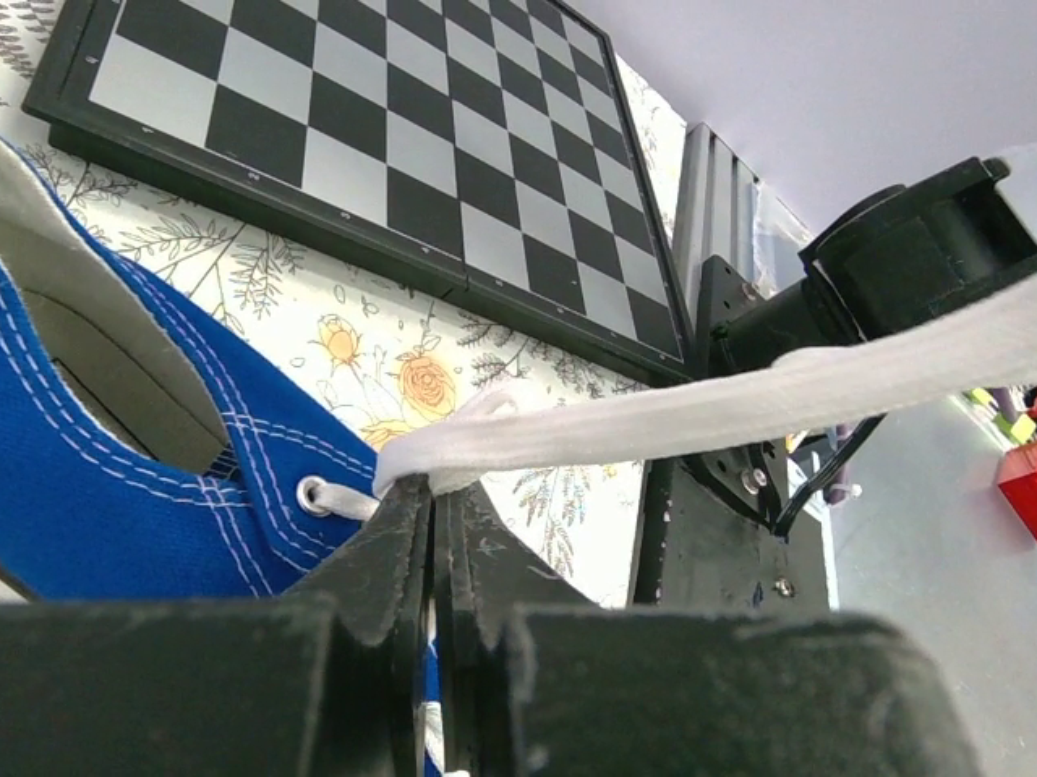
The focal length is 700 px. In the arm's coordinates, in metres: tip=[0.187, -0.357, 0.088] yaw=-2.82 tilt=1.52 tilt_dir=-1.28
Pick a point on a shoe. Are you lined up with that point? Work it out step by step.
Shoe: at (64, 441)
Going straight down, the gripper lands at: (293, 591)
Error right in the picture: about -0.070 m
Error up in the picture: about -0.005 m (measured parallel to the ground, though from here the point appears above the landing spot)
Picture right, in the arm's axes = (cos(yaw), sin(yaw)) = (cos(-2.82), sin(-2.82)) = (-0.949, -0.316)
Picture up, in the arm's axes = (-sin(yaw), cos(yaw)) = (0.316, -0.949)
Move = error right * picture right + error up * picture up = -0.070 * (-0.949, -0.316) + (-0.005) * (0.316, -0.949) = (0.065, 0.027) m
New position = tip + move = (0.187, -0.357) + (0.065, 0.027) = (0.252, -0.330) m
Distance to move = sqrt(0.065^2 + 0.027^2) = 0.070 m
Lined up (within 0.02 m)? 0.070 >= 0.02, so no
